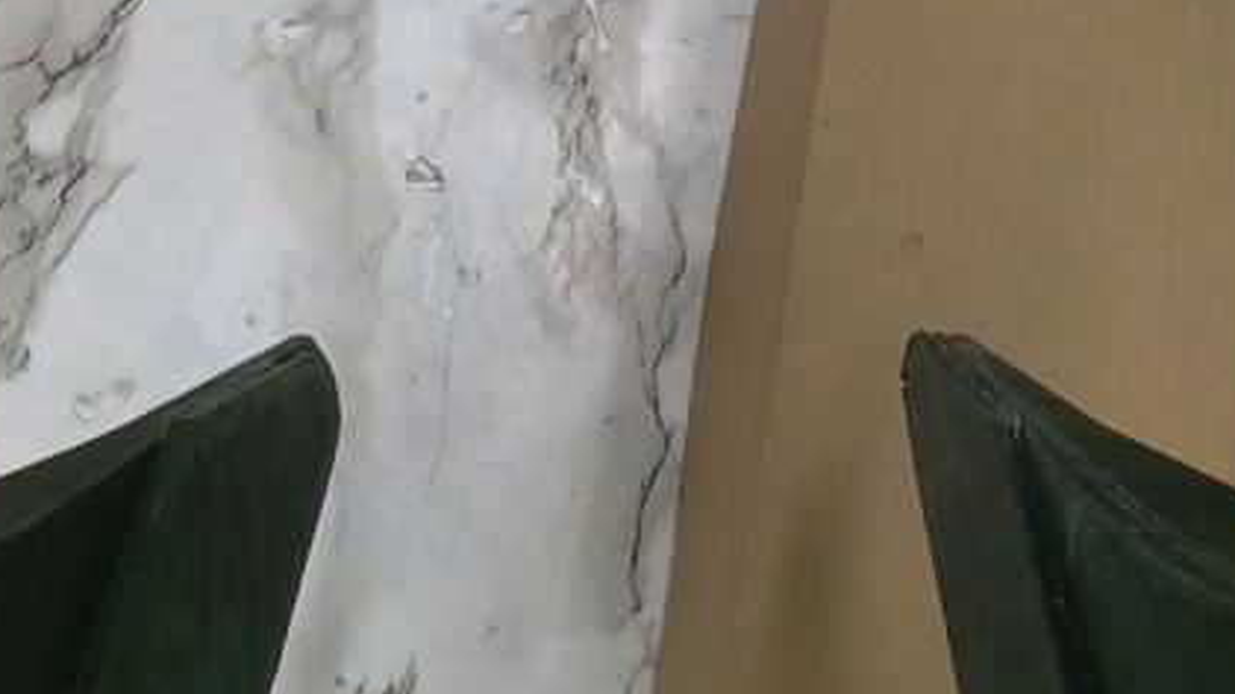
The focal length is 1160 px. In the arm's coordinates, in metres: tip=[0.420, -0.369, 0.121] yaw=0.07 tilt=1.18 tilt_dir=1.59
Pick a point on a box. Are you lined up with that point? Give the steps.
Box: pixel (1033, 127)
Where the gripper would land if lowered vertically: (588, 447)
Error right in the picture ≈ 0.080 m
Error up in the picture ≈ 0.053 m
Picture right, in the arm's axes = (cos(yaw), sin(yaw)) = (cos(0.07), sin(0.07)) = (0.998, 0.070)
Picture up, in the arm's axes = (-sin(yaw), cos(yaw)) = (-0.070, 0.998)
Move = error right * picture right + error up * picture up = 0.080 * (0.998, 0.070) + 0.053 * (-0.070, 0.998) = (0.076, 0.058) m
Target = tip + move = (0.420, -0.369) + (0.076, 0.058) = (0.496, -0.311) m
Distance to move = sqrt(0.076^2 + 0.058^2) = 0.096 m
Lined up (within 0.02 m)? 0.096 >= 0.02, so no
